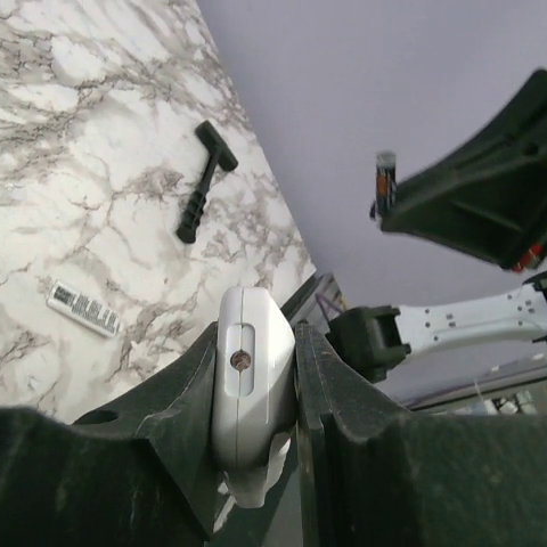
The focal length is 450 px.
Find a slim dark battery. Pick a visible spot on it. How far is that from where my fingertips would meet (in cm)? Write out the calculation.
Where the fingertips would meet: at (266, 335), depth ≈ 14.9 cm
Slim dark battery: at (385, 165), depth ≈ 22.0 cm
Ahead = object depth − fingertip depth = 22.0 − 14.9 = 7.1 cm
Right of the fingertips ≈ 5.6 cm
Down from the fingertips ≈ -7.4 cm
Straight-line distance = √(ahead² + right² + down²) = √(7.1² + 5.6² + (-7.4)²) = 11.7 cm
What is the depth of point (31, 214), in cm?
31.9
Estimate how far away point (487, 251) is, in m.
0.257
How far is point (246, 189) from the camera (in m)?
0.671
